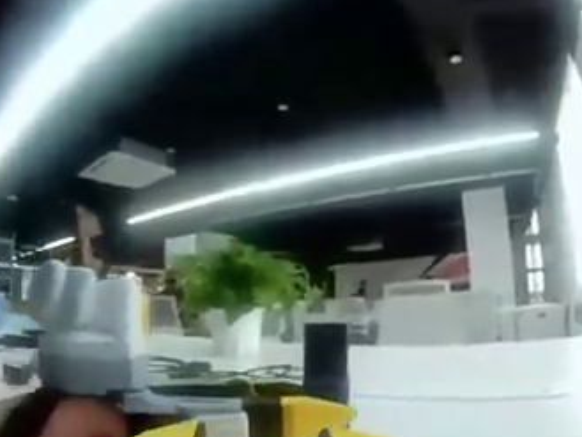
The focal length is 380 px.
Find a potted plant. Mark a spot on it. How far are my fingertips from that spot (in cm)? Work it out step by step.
Where the fingertips would meet: at (310, 403), depth ≈ 12.8 cm
Potted plant: at (229, 285), depth ≈ 93.5 cm
Forward = object depth − fingertip depth = 93.5 − 12.8 = 80.7 cm
Right of the fingertips ≈ -13.7 cm
Down from the fingertips ≈ 3.4 cm
Distance = √(forward² + right² + down²) = √(80.7² + (-13.7)² + 3.4²) = 81.9 cm
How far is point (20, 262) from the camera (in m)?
4.577
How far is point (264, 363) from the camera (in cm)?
83.7
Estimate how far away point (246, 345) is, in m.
0.985
